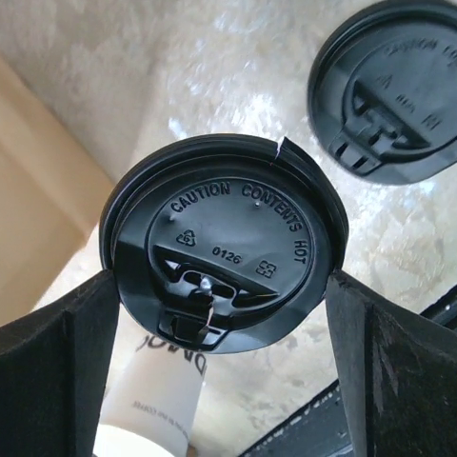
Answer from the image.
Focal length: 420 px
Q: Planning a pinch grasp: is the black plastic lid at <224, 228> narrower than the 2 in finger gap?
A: no
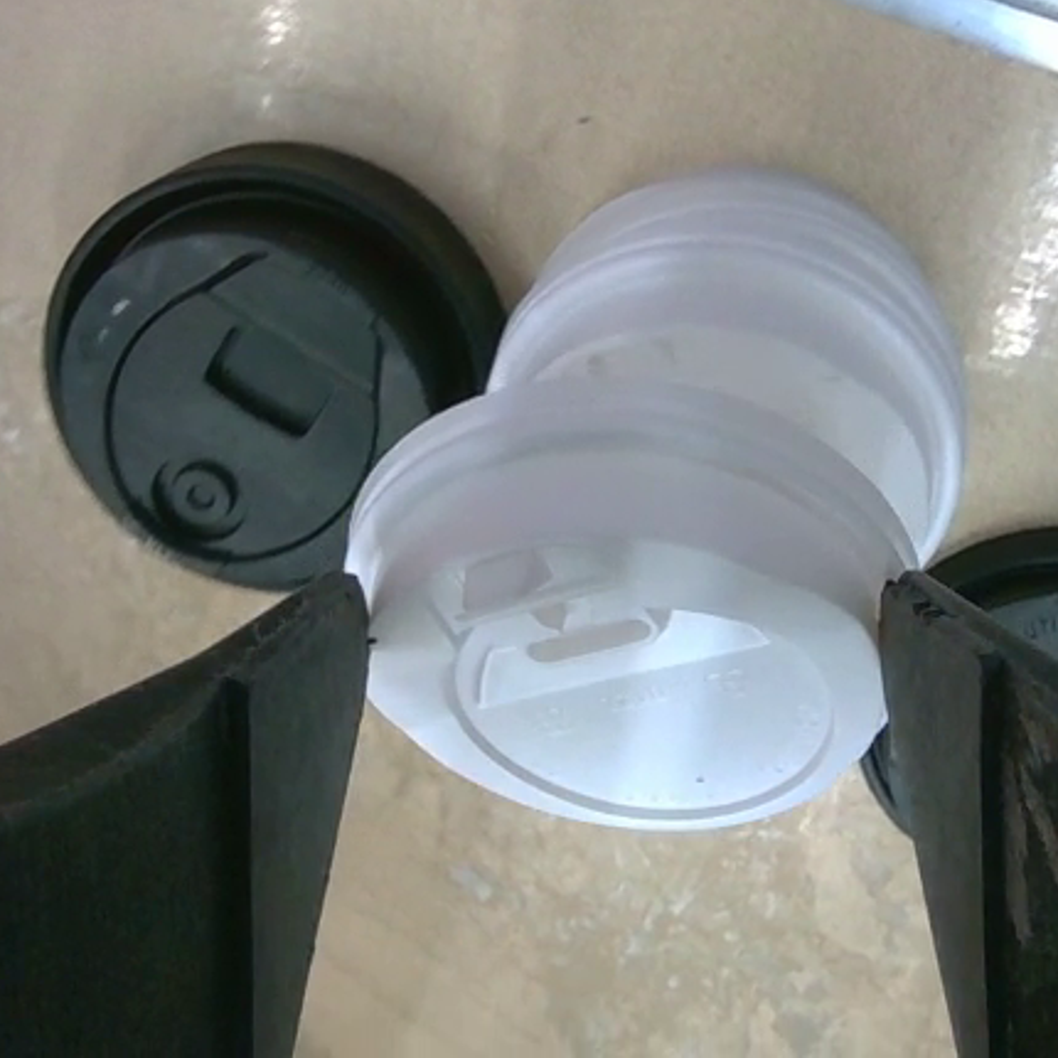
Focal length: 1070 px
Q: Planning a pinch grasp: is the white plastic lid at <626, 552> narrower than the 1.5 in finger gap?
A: no
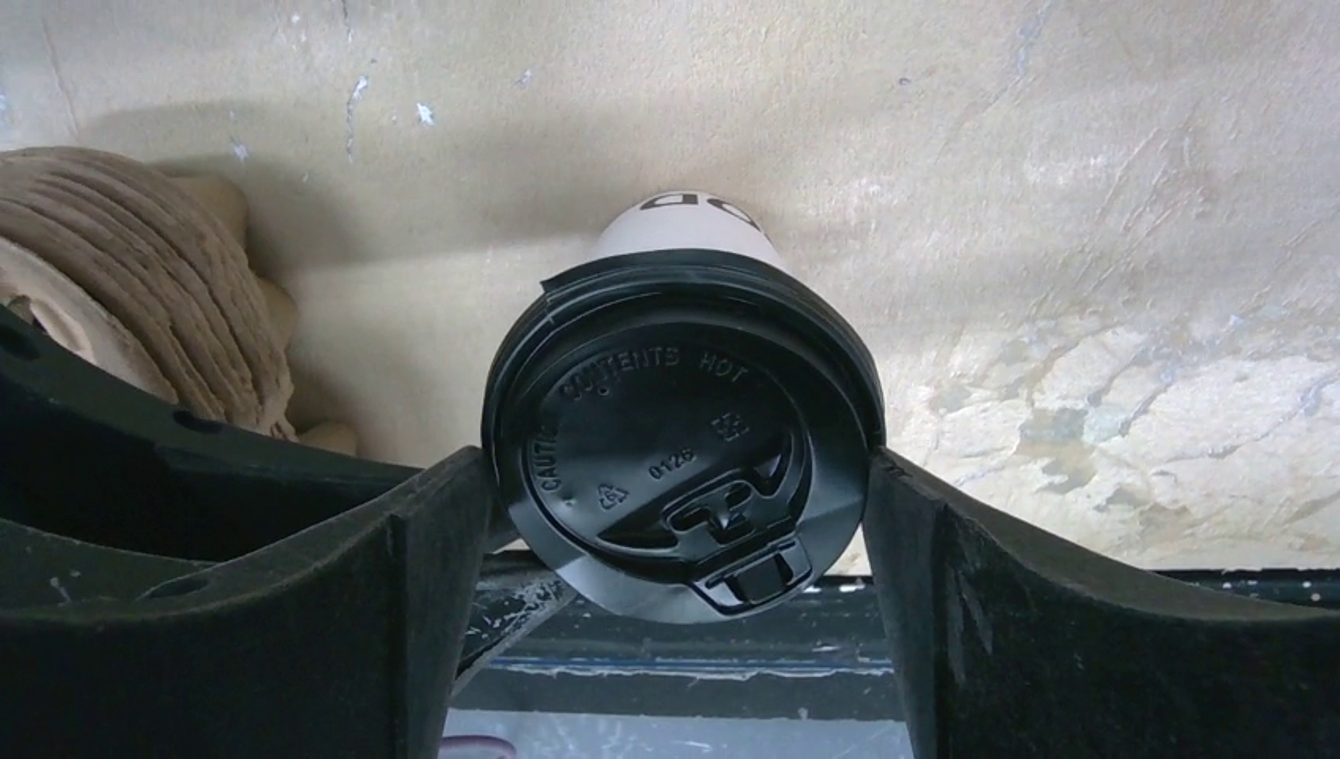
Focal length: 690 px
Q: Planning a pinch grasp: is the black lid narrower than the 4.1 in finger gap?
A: yes
